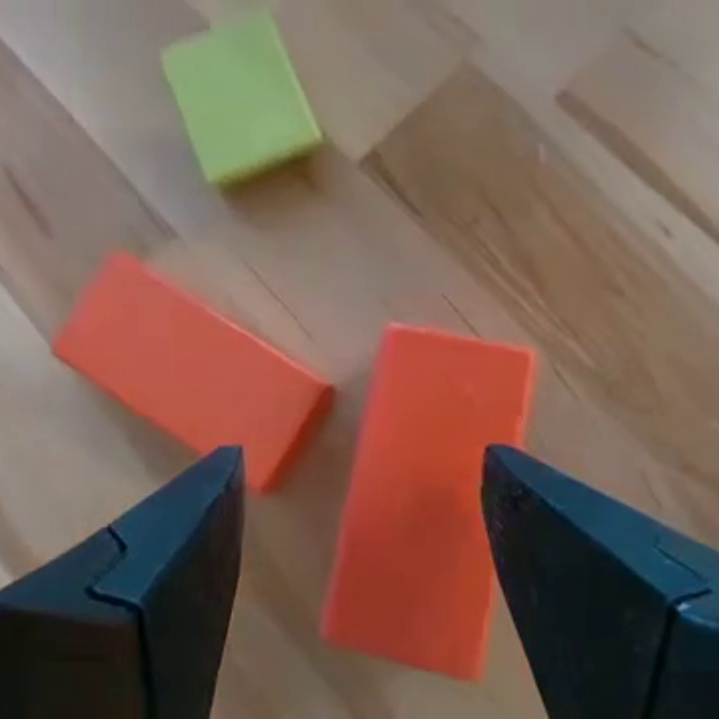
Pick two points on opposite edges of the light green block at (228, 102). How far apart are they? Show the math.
Physical size ≈ 2.8 cm
Opposite edges: (182, 122), (294, 74)
Size in the image = √((294 - 182)² + (122 - 74)²) = 122 px
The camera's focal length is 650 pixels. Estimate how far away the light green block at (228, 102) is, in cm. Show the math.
Depth = focal length × physical size / size in the image = 650 × 2.8 / 122 = 14.9 cm
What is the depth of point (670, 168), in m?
0.15
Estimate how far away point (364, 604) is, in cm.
11.9
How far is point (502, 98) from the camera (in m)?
0.15
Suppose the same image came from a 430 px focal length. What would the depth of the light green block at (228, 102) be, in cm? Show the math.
Depth = focal length × physical size / size in the image = 430 × 2.8 / 122 = 9.9 cm
